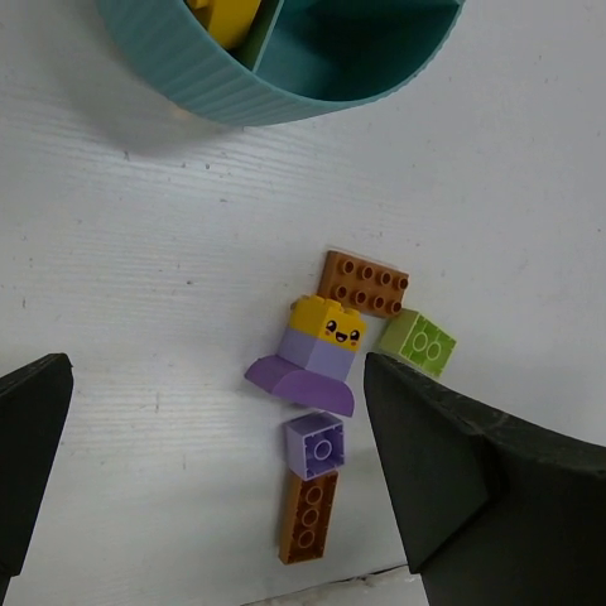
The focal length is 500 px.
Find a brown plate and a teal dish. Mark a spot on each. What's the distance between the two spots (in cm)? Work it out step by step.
Brown plate: at (365, 282), depth ≈ 31.5 cm
Teal dish: at (206, 89), depth ≈ 18.9 cm
Gap across the image ≈ 11.6 cm
Depth gap = 31.5 - 18.9 = 12.6 cm
Total distance = sqrt(gap across the image^2 + depth gap^2) = sqrt(11.6^2 + 12.6^2) = 17.1 cm
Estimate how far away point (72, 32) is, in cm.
22.4
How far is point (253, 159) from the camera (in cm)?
27.5
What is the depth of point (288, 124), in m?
0.28
